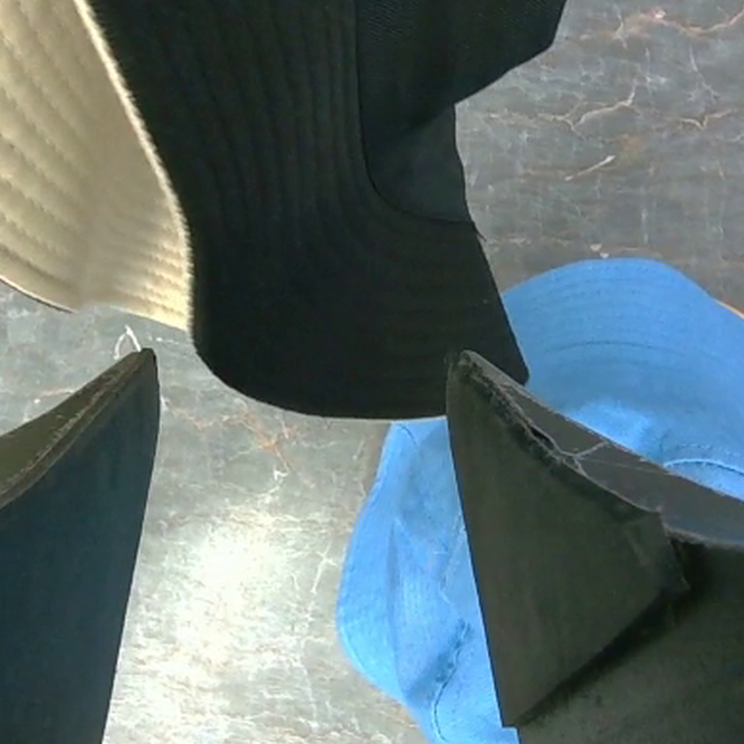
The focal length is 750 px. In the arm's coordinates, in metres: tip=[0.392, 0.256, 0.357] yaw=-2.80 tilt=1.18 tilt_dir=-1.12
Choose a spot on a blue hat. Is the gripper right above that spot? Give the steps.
Blue hat: at (631, 352)
Where the gripper would land: (408, 447)
Gap right in the image ≈ 0.093 m
Gap up in the image ≈ 0.034 m
Image right, in the arm's axes = (cos(yaw), sin(yaw)) = (cos(-2.80), sin(-2.80)) = (-0.942, -0.335)
Image up, in the arm's axes = (-sin(yaw), cos(yaw)) = (0.335, -0.942)
Move = gap right × image right + gap up × image up = 0.093 × (-0.942, -0.335) + 0.034 × (0.335, -0.942) = (-0.076, -0.063) m
Goal = tip + move = (0.392, 0.256) + (-0.076, -0.063) = (0.316, 0.193) m
Distance to move = √((-0.076)² + (-0.063)²) = 0.099 m
Lined up (within 0.02 m)? 0.099 ≥ 0.02, so no
